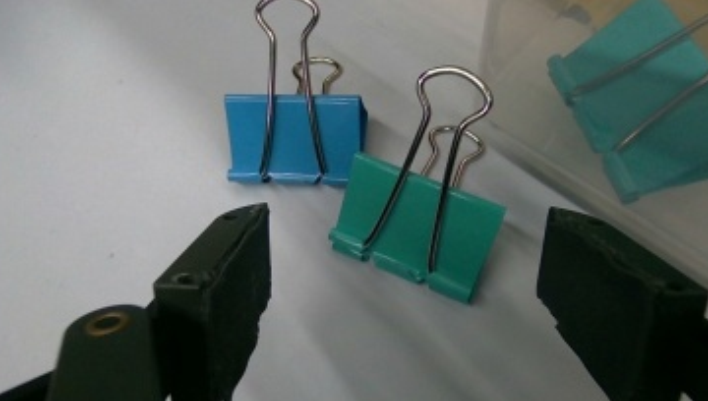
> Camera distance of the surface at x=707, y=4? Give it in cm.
Approximately 12.1 centimetres.
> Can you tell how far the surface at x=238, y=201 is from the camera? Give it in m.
Approximately 0.138 metres.
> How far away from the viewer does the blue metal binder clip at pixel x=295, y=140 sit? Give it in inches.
Approximately 5.1 inches.
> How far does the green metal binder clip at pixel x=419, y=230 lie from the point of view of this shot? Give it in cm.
Approximately 11.3 centimetres.
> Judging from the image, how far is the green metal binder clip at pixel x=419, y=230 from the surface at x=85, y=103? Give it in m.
Approximately 0.138 metres.
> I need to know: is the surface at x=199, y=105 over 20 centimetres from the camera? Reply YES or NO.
NO.
